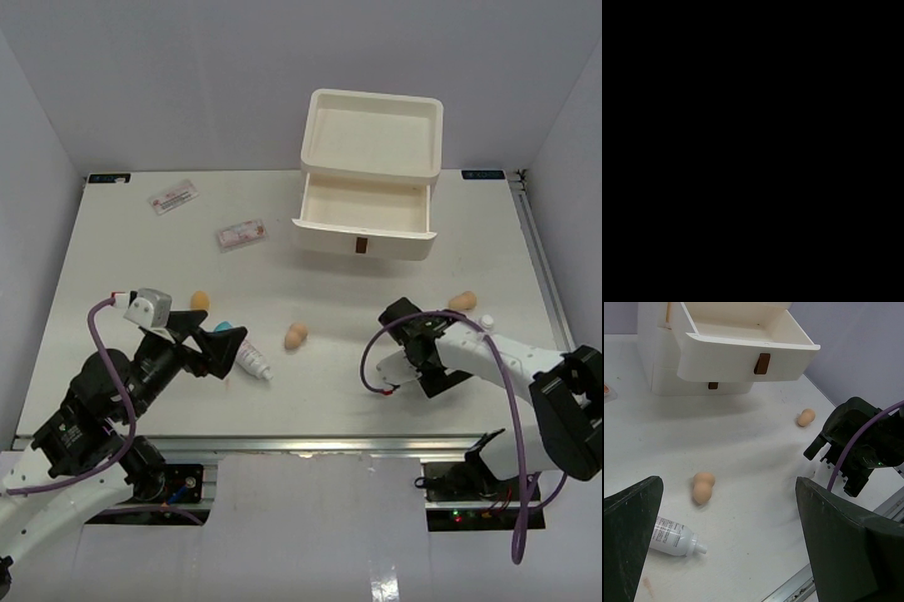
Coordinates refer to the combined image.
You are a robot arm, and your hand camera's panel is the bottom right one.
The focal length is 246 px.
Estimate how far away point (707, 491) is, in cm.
42.4
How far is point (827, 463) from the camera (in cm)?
46.8
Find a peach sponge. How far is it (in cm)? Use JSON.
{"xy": [703, 487], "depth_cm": 42.2}
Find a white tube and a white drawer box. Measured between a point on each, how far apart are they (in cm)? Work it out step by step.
White tube: pixel (674, 536), depth: about 34.7 cm
White drawer box: pixel (661, 358), depth: about 48.5 cm
Offset across the image: about 31.3 cm
Depth offset = 48.5 - 34.7 = 13.8 cm
Total distance = sqrt(offset across the image^2 + depth offset^2) = sqrt(31.3^2 + 13.8^2) = 34.2 cm
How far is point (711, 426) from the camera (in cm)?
55.7
